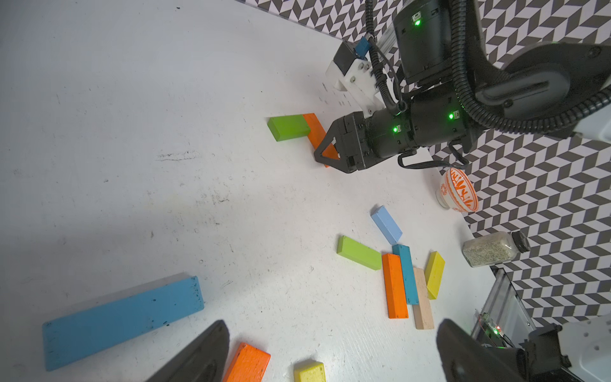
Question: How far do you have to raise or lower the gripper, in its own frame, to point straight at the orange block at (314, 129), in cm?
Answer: You'd move 3.0 cm up.

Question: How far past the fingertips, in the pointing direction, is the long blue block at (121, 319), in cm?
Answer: 4.2 cm more.

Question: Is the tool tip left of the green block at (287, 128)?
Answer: No.

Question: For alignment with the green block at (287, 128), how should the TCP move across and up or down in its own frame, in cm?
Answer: The gripper should go 5.5 cm left and 3.8 cm up.

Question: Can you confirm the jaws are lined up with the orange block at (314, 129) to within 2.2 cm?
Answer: No.

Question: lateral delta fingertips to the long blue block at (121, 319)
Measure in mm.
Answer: It comes to 149 mm left.

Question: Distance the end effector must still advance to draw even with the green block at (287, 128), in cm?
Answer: Still 27.4 cm.

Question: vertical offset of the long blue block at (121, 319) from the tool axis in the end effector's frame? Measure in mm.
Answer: You'd move 53 mm down.

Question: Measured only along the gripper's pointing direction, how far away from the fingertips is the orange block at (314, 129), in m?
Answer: Approximately 0.307 m.

